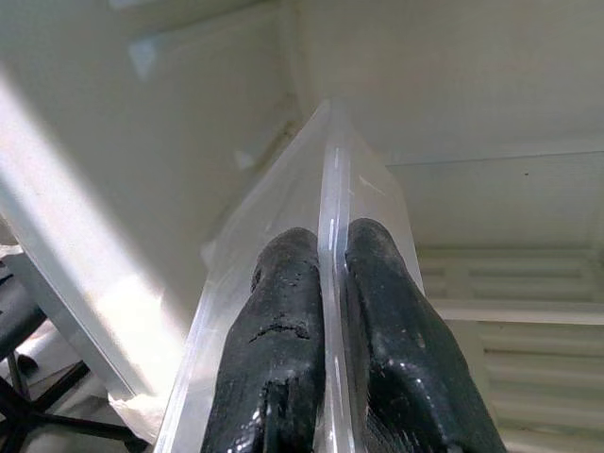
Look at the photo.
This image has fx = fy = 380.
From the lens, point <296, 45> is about 397 mm away.
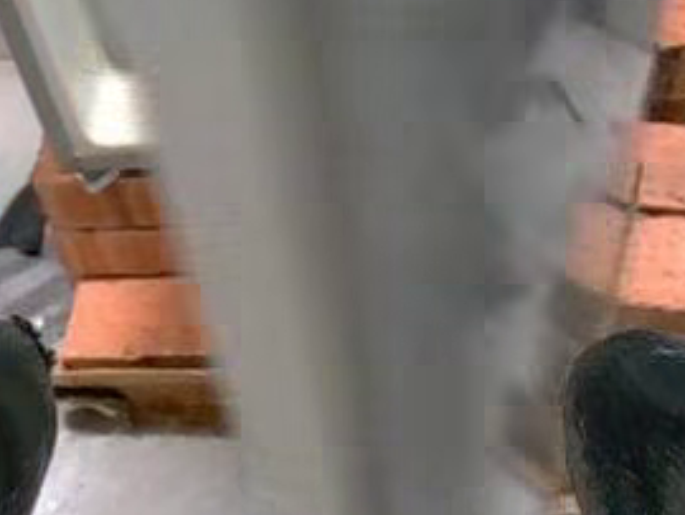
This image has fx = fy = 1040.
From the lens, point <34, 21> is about 730 mm away.
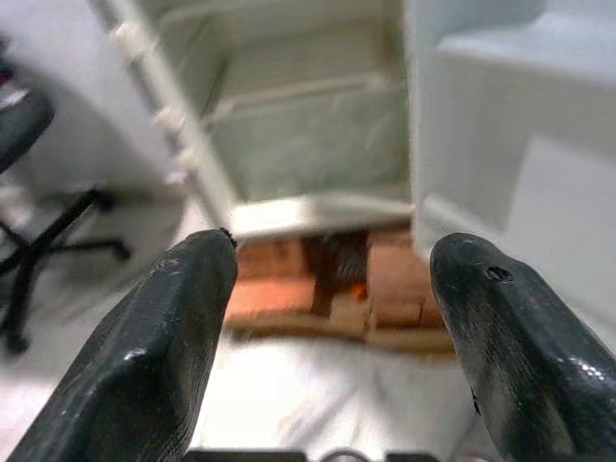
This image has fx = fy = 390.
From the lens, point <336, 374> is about 835 mm away.
